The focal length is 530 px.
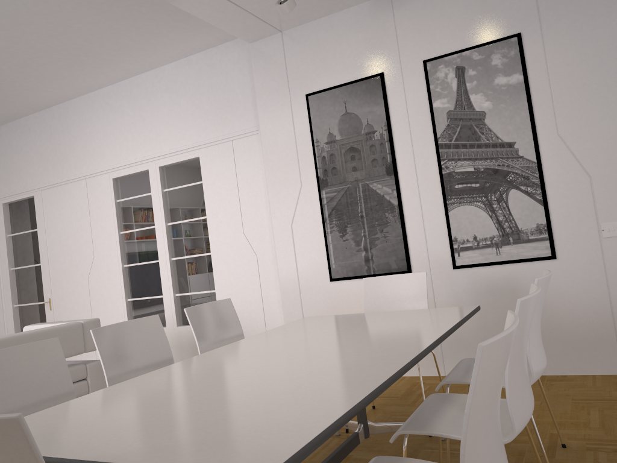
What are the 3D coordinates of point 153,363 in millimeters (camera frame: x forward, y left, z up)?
(2948, 853, -788)

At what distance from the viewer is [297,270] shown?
5133mm

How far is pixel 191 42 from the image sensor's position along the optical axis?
220 inches

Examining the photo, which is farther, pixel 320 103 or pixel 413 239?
pixel 320 103

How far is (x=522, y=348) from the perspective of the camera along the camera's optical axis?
1.90 meters

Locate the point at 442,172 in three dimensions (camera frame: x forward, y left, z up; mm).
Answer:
(4450, -1117, 401)

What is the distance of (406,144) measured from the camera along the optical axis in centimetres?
462

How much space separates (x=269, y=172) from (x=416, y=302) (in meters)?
2.22

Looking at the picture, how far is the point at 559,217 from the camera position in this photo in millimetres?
4058

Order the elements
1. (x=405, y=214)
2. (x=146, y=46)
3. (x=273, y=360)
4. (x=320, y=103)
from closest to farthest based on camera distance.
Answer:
(x=273, y=360) < (x=405, y=214) < (x=320, y=103) < (x=146, y=46)

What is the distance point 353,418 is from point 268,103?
306 cm

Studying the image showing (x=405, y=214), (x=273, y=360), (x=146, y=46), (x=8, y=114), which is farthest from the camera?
(x=8, y=114)

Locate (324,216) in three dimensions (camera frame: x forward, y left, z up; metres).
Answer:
(4.97, -0.15, 0.03)

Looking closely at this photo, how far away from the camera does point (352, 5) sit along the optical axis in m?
4.81

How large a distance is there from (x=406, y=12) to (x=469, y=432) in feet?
13.6

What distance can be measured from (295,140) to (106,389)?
3.36 m

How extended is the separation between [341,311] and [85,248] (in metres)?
3.64

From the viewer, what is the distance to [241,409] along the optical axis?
163cm

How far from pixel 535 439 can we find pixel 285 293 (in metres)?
2.74

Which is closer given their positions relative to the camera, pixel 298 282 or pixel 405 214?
pixel 405 214

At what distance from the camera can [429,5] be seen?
4.51 m

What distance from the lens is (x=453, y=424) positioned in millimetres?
1974
